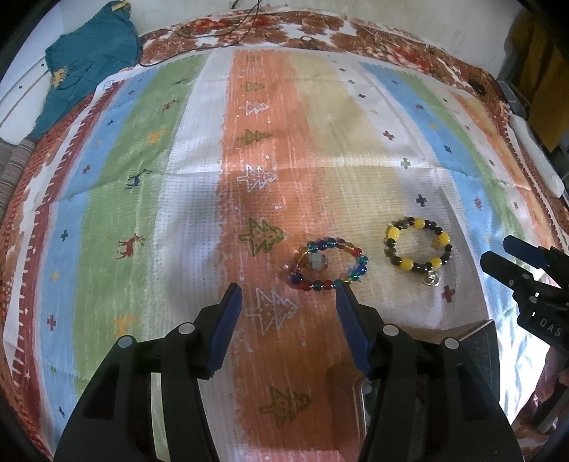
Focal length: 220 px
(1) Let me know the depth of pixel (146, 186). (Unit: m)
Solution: 0.204 m
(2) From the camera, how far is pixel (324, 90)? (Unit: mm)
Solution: 311 mm
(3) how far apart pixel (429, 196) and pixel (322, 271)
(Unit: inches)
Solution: 6.9 in
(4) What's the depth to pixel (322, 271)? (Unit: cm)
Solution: 19.0 cm
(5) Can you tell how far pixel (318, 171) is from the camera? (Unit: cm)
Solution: 23.5 cm
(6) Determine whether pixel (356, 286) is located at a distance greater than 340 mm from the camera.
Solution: no
